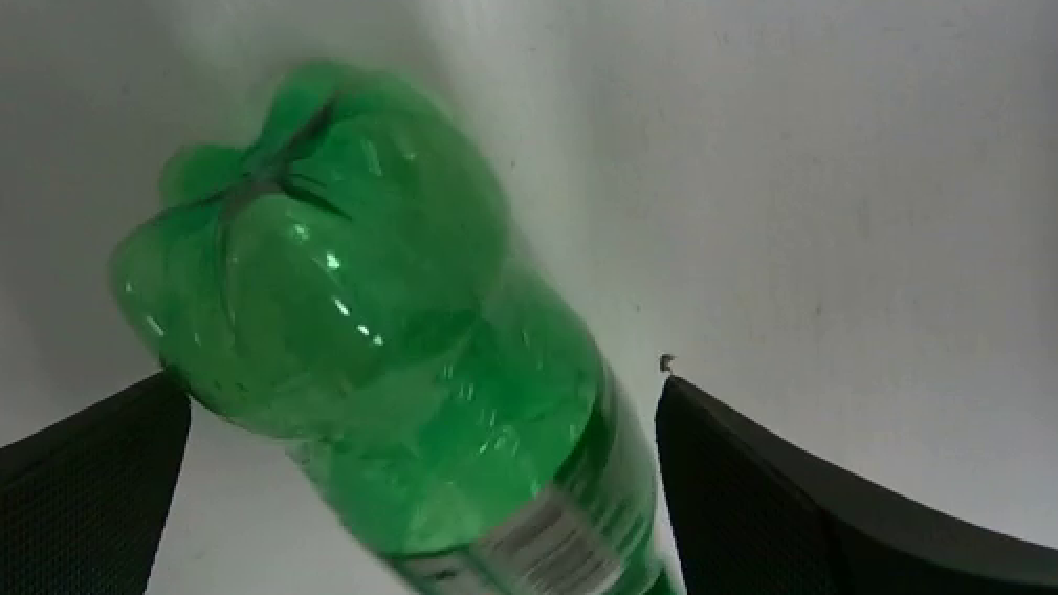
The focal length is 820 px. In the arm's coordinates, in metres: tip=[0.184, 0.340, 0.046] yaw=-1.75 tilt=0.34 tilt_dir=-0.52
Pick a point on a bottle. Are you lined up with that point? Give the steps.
Bottle: at (411, 417)
Spot straight below the gripper: (418, 395)
Gap right in the picture ≈ -0.003 m
Gap up in the picture ≈ 0.012 m, after correcting for the viewing angle (in raw pixels, the point is below the landing spot)
Picture right, in the arm's axes = (cos(yaw), sin(yaw)) = (cos(-1.75), sin(-1.75)) = (-0.178, -0.984)
Picture up, in the arm's axes = (-sin(yaw), cos(yaw)) = (0.984, -0.178)
Move = gap right × picture right + gap up × picture up = -0.003 × (-0.178, -0.984) + 0.012 × (0.984, -0.178) = (0.012, 0.001) m
Goal = tip + move = (0.184, 0.340) + (0.012, 0.001) = (0.196, 0.341) m
Distance to move = √(0.012² + 0.001²) = 0.012 m
Lined up (within 0.02 m)? 0.012 < 0.02, so yes
